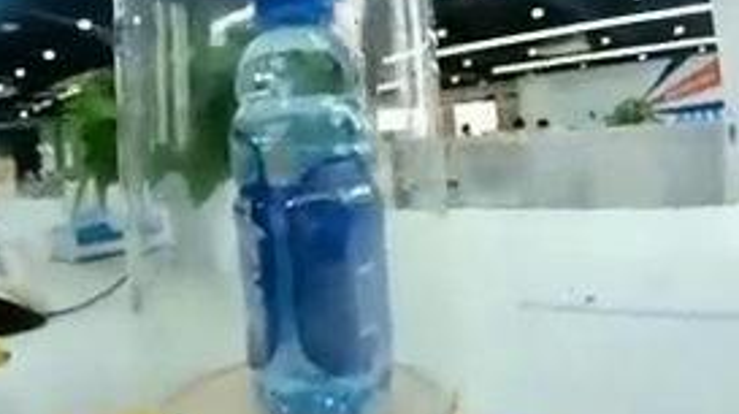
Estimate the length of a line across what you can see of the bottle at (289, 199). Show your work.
Real size ≈ 6.4 cm
Edges: (237, 204), (380, 193)
Size in pixels = √((380 - 237)² + (204 - 193)²) = 143 px
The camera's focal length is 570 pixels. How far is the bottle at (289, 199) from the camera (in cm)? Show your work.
Distance = focal length × real size / size in pixels = 570 × 6.4 / 143 = 25.5 cm
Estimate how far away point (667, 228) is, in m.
0.730
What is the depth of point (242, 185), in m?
0.259
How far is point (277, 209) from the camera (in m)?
0.245
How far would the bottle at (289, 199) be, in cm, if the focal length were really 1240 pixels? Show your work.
Distance = focal length × real size / size in pixels = 1240 × 6.4 / 143 = 55.5 cm
